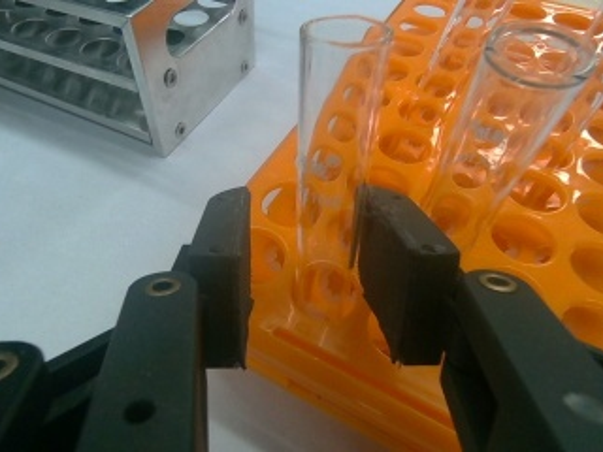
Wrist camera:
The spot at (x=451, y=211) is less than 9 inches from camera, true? yes
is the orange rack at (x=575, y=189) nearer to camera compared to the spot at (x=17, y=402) no
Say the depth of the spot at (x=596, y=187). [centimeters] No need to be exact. around 14 centimeters
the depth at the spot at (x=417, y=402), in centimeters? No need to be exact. around 10 centimeters
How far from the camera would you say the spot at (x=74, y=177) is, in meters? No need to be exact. around 0.20 meters
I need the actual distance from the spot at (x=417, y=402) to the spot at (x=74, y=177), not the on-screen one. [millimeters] around 186 millimeters
